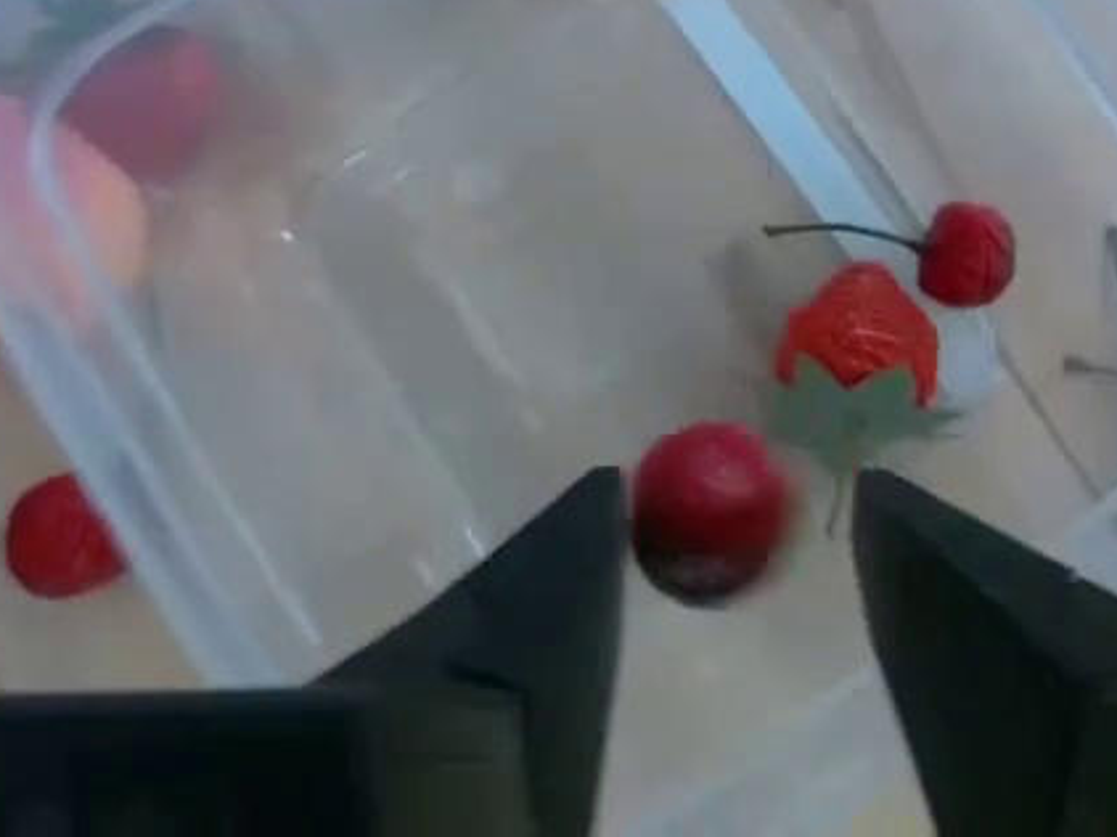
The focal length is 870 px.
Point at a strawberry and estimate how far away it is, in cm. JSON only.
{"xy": [856, 337], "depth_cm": 17.3}
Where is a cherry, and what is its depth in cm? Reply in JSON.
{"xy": [970, 252], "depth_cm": 18.6}
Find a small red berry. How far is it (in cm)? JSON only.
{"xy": [710, 512], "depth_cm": 10.7}
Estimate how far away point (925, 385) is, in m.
0.18
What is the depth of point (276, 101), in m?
0.20
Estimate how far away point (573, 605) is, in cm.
7.0
